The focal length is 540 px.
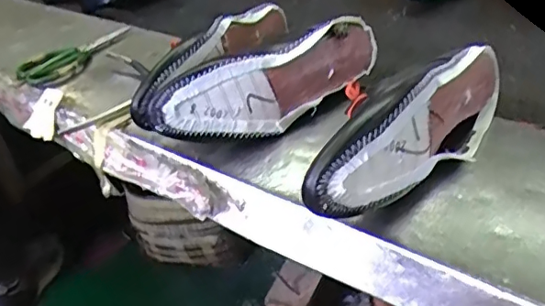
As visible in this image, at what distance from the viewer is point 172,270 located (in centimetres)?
137.0

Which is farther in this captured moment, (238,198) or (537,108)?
(537,108)

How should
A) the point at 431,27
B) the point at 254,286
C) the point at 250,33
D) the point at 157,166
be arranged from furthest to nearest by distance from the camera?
the point at 254,286 → the point at 431,27 → the point at 250,33 → the point at 157,166

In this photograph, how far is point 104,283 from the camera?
138.4cm

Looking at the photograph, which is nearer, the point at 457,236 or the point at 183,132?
the point at 457,236

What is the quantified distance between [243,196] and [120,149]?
201 millimetres

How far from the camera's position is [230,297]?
123.7 cm

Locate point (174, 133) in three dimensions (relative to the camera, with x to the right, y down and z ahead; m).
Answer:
(-0.103, -0.021, 0.573)

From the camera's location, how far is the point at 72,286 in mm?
1360

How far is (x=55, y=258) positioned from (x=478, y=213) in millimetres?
1208

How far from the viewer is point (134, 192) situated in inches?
48.62

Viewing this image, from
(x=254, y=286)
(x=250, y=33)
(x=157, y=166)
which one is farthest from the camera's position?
(x=254, y=286)

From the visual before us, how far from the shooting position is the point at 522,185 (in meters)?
0.488

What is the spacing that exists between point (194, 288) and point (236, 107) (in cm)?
83.3

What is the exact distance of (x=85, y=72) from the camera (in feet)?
2.662

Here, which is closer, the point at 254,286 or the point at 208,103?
the point at 208,103

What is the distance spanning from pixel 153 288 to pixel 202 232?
235mm

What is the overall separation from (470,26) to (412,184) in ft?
1.433

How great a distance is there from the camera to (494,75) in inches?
22.11

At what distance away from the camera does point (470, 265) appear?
426 millimetres

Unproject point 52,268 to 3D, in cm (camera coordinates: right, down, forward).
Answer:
(-55.7, 29.4, 138.0)

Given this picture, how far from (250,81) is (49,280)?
1.049m

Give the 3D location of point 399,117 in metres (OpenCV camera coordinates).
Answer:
(0.103, -0.029, 0.443)
